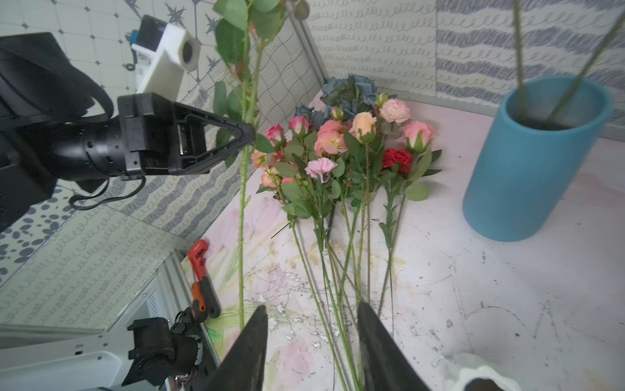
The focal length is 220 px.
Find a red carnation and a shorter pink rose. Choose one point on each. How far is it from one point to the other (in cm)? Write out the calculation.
Red carnation: at (394, 156), depth ≈ 41.6 cm
Shorter pink rose: at (395, 110), depth ≈ 44.0 cm
Gap across the image ≈ 9.1 cm
Depth gap = 44.0 - 41.6 = 2.4 cm
Total distance = √(gap across the image² + depth gap²) = √(9.1² + 2.4²) = 9.4 cm
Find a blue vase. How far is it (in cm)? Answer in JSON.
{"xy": [528, 165], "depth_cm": 21.1}
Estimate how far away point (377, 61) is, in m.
0.58
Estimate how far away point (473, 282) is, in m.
0.33
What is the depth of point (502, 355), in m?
0.28
